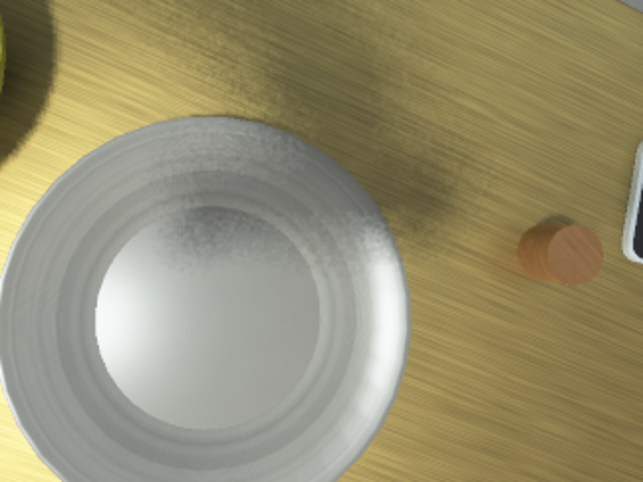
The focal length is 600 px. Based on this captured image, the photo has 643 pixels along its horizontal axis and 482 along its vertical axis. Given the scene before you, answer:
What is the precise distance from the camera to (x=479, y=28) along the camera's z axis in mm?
354

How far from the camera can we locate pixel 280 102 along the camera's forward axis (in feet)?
1.082

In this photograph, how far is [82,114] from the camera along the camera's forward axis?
30.6cm

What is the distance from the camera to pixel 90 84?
1.006 ft

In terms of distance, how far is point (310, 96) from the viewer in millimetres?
333

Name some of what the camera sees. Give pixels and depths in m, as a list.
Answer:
- plate (203, 324): 0.321 m
- cylinder (560, 252): 0.337 m
